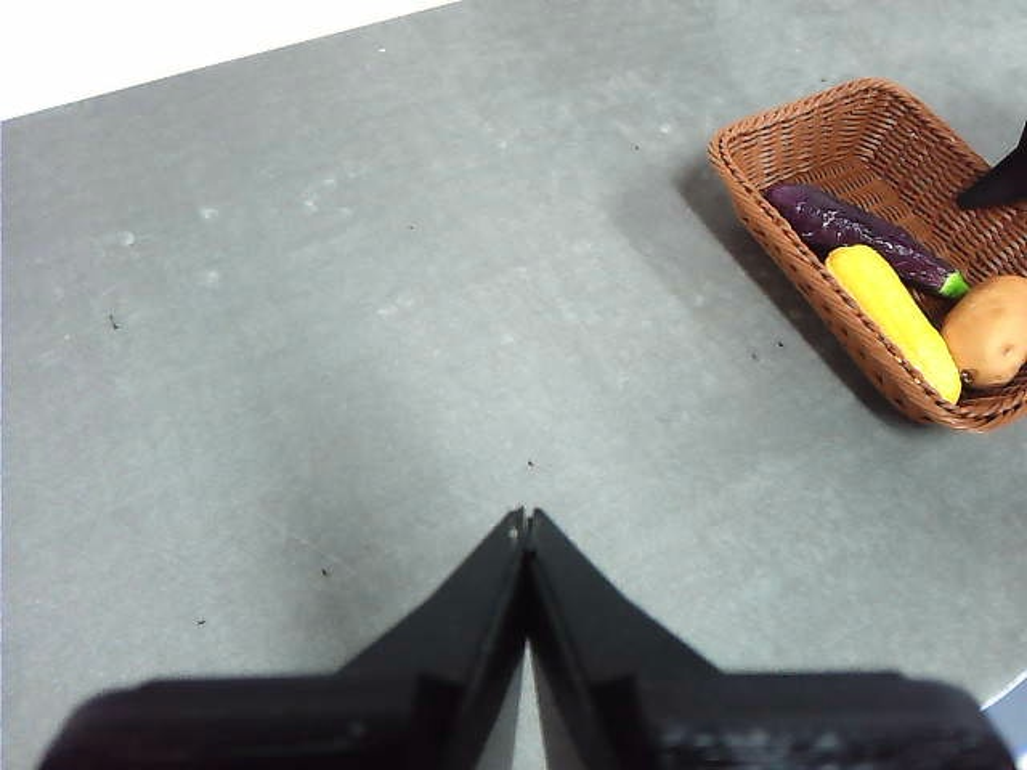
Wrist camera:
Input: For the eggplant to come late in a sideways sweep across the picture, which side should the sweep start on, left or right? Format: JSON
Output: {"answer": "left"}
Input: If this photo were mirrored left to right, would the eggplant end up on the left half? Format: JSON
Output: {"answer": "yes"}
